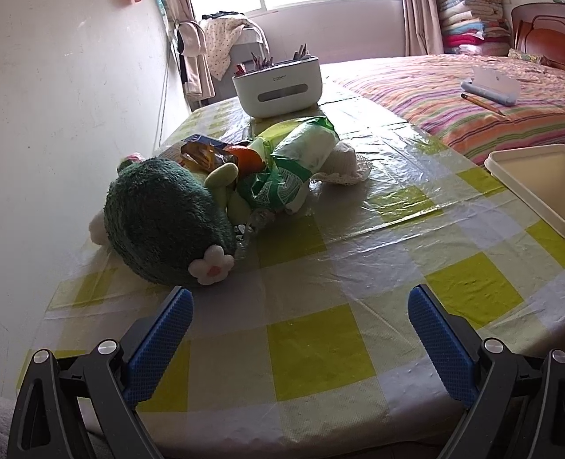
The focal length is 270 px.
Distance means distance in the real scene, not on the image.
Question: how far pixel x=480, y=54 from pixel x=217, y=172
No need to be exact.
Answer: ~2.80 metres

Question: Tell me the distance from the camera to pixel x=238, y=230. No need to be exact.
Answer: ~0.24 metres

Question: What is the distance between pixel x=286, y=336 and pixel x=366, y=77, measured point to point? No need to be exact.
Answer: ~0.95 metres

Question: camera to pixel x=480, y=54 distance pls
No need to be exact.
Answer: ~1.63 metres

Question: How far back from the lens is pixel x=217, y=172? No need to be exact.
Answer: ~0.20 metres

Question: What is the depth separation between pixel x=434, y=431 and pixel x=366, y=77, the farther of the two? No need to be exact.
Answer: ~0.74 metres

